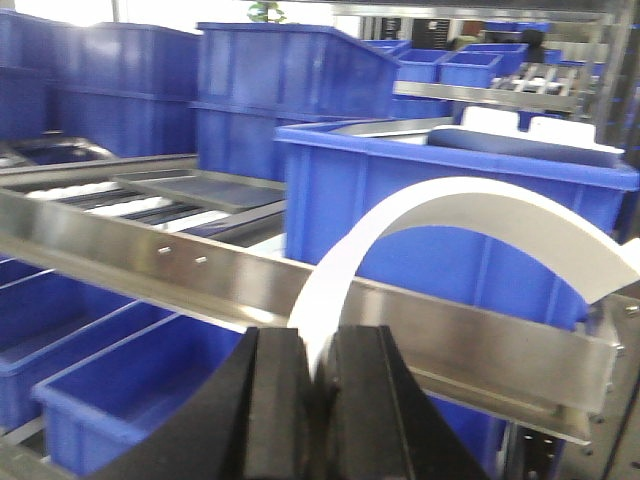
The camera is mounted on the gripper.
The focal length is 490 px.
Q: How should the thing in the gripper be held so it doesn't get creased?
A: Gently, without squeezing or folding it
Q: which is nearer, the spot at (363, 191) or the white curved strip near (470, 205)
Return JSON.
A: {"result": "white curved strip near (470, 205)"}
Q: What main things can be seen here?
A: Blue bins, metal framework, a white curved strip, a dark gripper
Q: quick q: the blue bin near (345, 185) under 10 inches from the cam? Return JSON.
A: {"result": false}
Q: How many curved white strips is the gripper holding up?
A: There is one curved white strip.
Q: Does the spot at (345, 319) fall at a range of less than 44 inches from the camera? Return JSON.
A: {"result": true}
